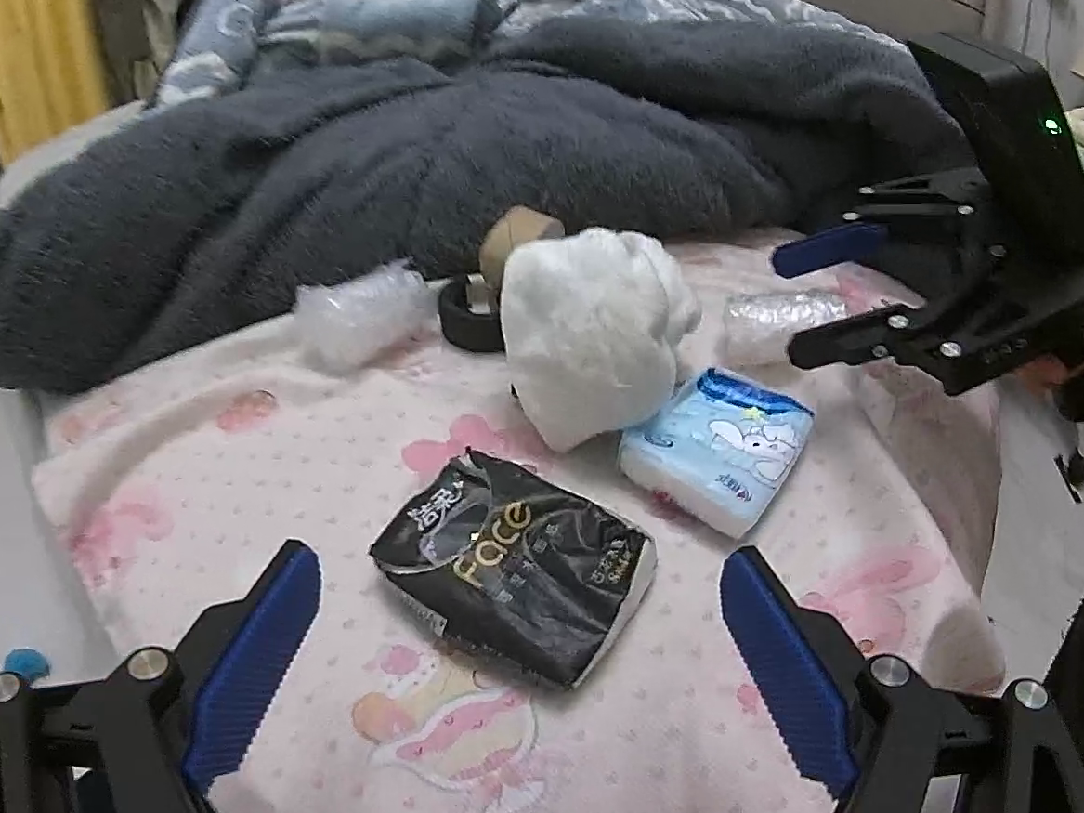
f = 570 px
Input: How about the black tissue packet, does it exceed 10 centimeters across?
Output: no
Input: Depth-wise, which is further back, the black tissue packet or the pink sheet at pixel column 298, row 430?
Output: the pink sheet
